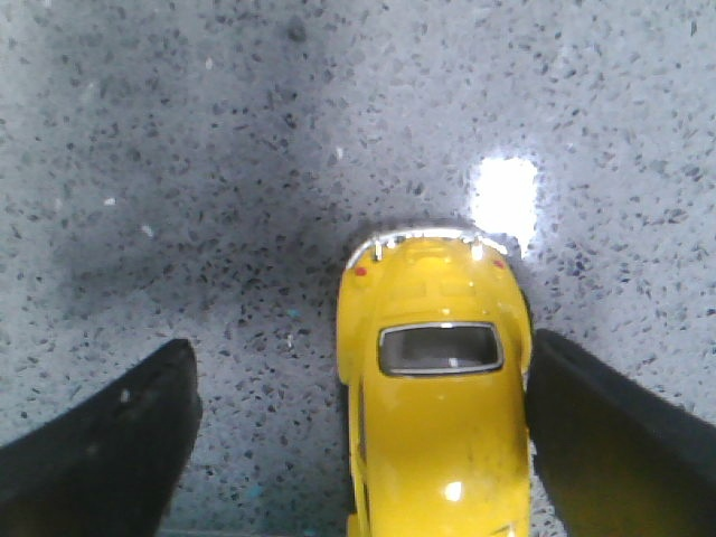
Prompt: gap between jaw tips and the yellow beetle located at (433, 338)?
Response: about 2.1 cm

